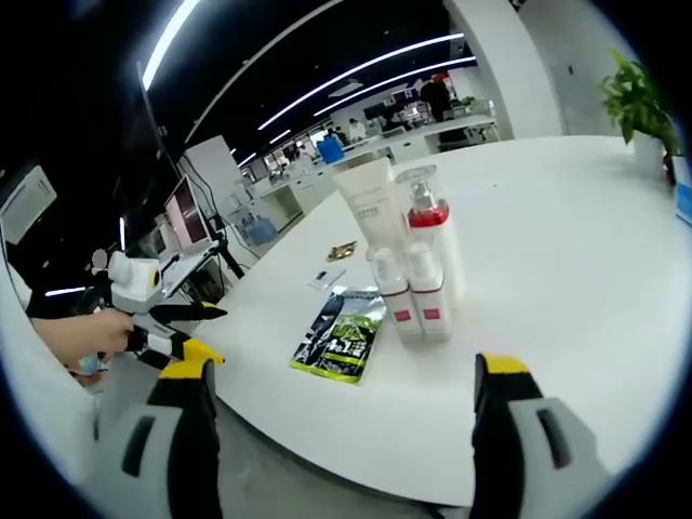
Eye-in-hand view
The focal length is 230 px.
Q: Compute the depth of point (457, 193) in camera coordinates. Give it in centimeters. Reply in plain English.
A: Point (457, 193) is at a depth of 50.3 centimeters.
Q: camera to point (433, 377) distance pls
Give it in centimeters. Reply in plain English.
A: In camera coordinates, point (433, 377) has a depth of 18.7 centimeters.
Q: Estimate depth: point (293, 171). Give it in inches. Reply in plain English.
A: From the lens, point (293, 171) is about 121.2 inches away.
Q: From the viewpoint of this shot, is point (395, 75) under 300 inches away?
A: Yes.
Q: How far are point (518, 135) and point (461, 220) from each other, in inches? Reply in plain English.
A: Straight-line distance, point (518, 135) to point (461, 220): 93.8 inches.
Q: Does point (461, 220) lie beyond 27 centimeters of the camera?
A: Yes.
